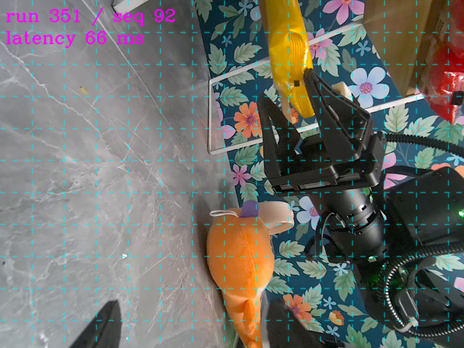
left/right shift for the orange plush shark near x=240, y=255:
right: 5.9 centimeters
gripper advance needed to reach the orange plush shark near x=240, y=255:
18.5 centimeters
